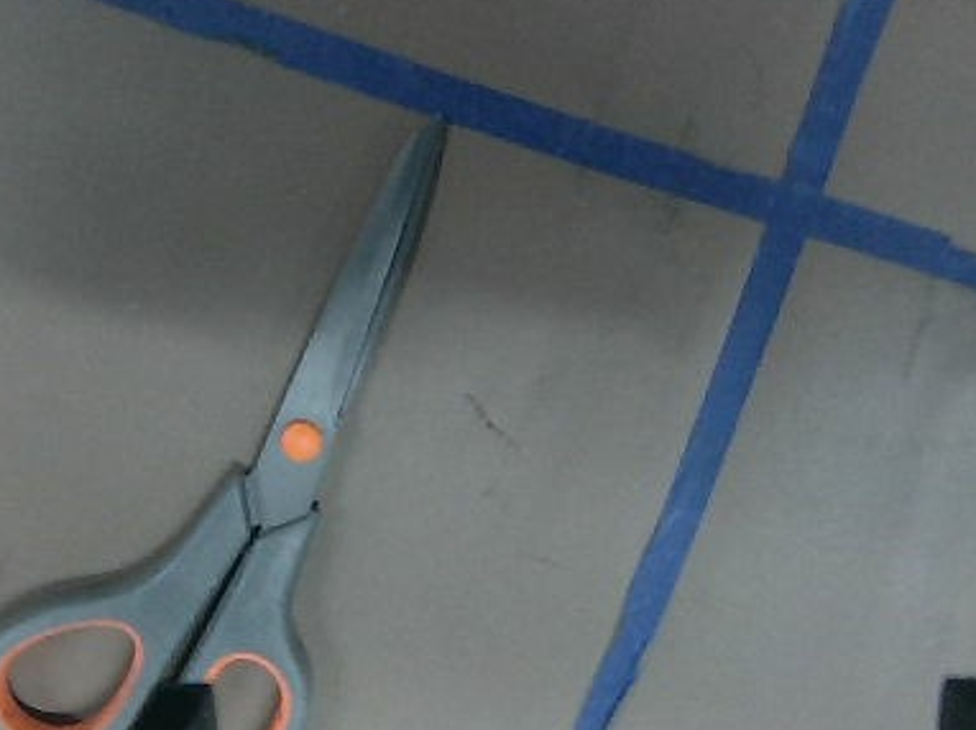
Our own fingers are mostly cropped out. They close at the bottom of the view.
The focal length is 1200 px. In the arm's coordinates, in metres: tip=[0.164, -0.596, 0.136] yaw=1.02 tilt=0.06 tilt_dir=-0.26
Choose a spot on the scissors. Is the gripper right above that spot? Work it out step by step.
Scissors: pixel (200, 613)
Going straight down, the gripper lands at: (541, 425)
Gap right in the image ≈ -0.083 m
Gap up in the image ≈ -0.044 m
Image right, in the arm's axes = (cos(yaw), sin(yaw)) = (cos(1.02), sin(1.02)) = (0.523, 0.852)
Image up, in the arm's axes = (-sin(yaw), cos(yaw)) = (-0.852, 0.523)
Move = gap right × image right + gap up × image up = -0.083 × (0.523, 0.852) + (-0.044) × (-0.852, 0.523) = (-0.006, -0.094) m
Goal = tip + move = (0.164, -0.596) + (-0.006, -0.094) = (0.158, -0.690) m
Length of the move = √((-0.006)² + (-0.094)²) = 0.094 m
Lined up (within 0.02 m)? 0.094 ≥ 0.02, so no
